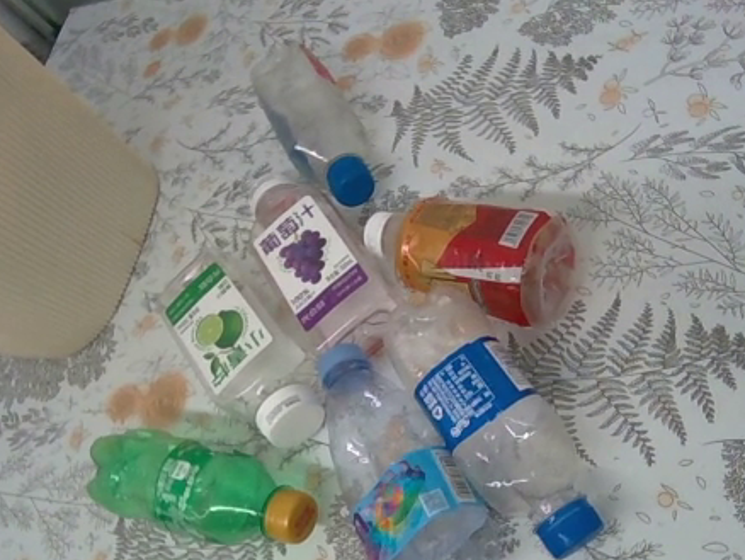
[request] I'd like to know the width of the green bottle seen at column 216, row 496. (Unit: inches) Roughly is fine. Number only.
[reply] 2
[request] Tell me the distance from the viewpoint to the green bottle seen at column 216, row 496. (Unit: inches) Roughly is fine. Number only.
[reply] 15
